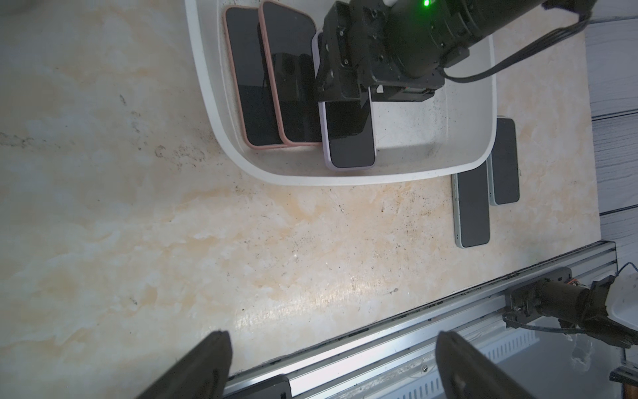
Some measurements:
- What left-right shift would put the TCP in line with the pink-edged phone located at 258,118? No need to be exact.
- Left: 77 millimetres
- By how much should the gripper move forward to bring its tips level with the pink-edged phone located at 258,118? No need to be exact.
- 211 millimetres
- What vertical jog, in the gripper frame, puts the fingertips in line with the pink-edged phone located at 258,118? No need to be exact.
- Up: 57 millimetres
